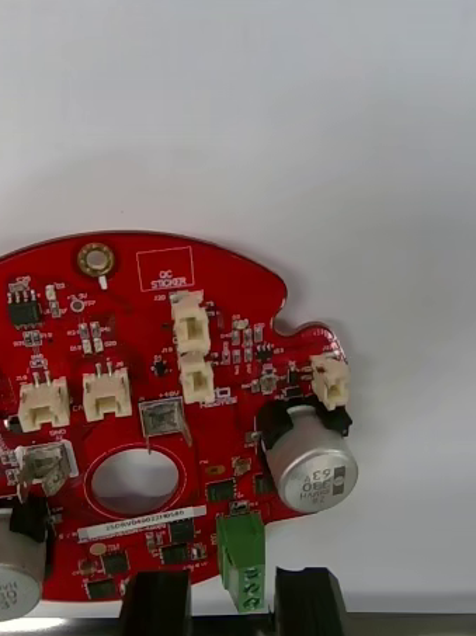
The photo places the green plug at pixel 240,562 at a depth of 11.6 cm.
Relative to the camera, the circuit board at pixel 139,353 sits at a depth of 10.2 cm.
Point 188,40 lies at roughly 9.5 cm from the camera.
